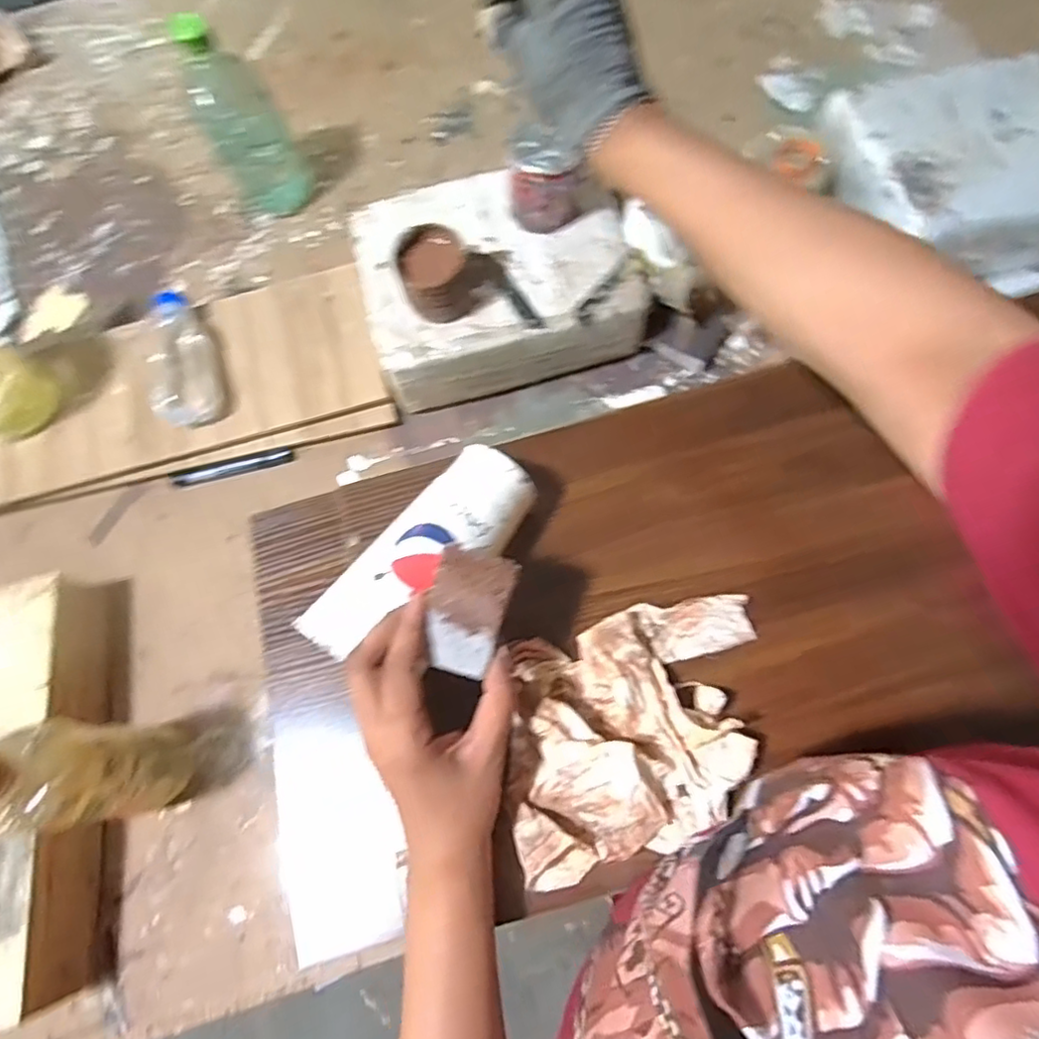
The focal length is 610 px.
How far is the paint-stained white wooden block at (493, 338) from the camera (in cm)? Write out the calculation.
Opposite edges: (366, 322), (628, 247)
Real span across the view: about 28.2 cm
Span in pixels = sqrt((628 - 366)^2 + (322 - 247)^2) = 273 px
Distance = focal length * real span / span in pixels = 610 * 28.2 / 273 = 63.0 cm
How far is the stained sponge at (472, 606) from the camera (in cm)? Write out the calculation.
Opposite edges: (483, 553), (445, 672)
Real span across the view: about 7.2 cm
Span in pixels = sqrt((483 - 445)^2 + (672 - 553)^2) = 125 px
Distance = focal length * real span / span in pixels = 610 * 7.2 / 125 = 35.1 cm
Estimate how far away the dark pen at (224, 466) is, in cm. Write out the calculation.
Opposite edges: (170, 482), (294, 453)
Real span across the view: about 13.3 cm
Span in pixels = sqrt((294 - 170)^2 + (482 - 453)^2) = 127 px
Distance = focal length * real span / span in pixels = 610 * 13.3 / 127 = 63.9 cm
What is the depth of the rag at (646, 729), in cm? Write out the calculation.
Opposite edges: (743, 595), (525, 889)
Real span across the view: about 22.8 cm
Span in pixels = sqrt((743 - 525)^2 + (889 - 595)^2) = 366 px
Distance = focal length * real span / span in pixels = 610 * 22.8 / 366 = 38.0 cm
